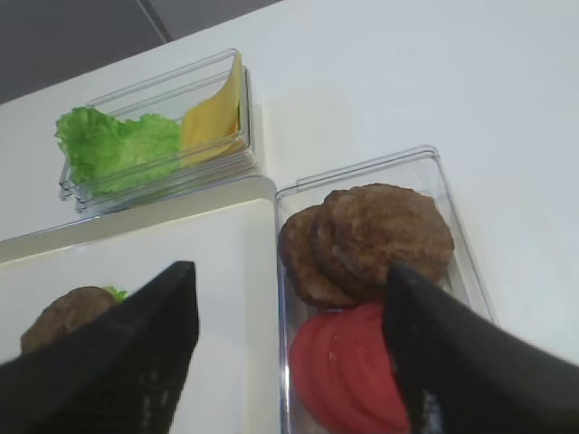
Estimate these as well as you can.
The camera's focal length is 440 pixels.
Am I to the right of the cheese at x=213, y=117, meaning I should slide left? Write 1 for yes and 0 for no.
1
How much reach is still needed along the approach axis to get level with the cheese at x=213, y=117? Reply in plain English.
The remaining forward travel before the fingers are even with the cheese at x=213, y=117 is 14.3 inches.
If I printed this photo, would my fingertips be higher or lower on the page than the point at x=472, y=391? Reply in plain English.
The fingertips are higher in the photo.
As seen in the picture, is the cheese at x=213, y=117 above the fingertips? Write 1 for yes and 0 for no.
1.
